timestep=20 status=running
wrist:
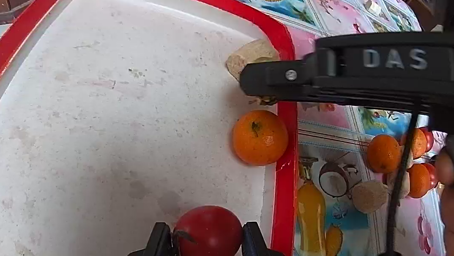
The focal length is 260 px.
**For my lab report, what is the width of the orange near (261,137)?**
The span of the orange near (261,137) from edge to edge is 1.4 in.

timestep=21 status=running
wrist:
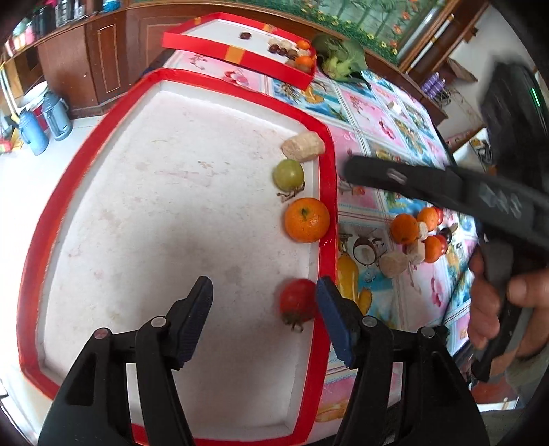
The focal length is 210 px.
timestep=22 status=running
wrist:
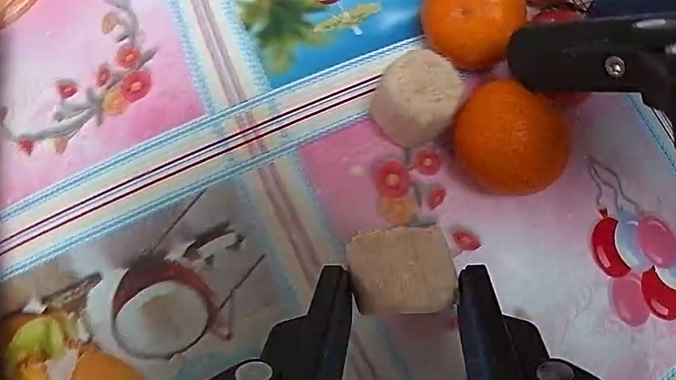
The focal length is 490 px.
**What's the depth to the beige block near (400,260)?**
The beige block near (400,260) has a depth from the camera of 4.4 in.

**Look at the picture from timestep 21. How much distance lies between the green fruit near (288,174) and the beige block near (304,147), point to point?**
The beige block near (304,147) lies at a distance from the green fruit near (288,174) of about 1.6 in.

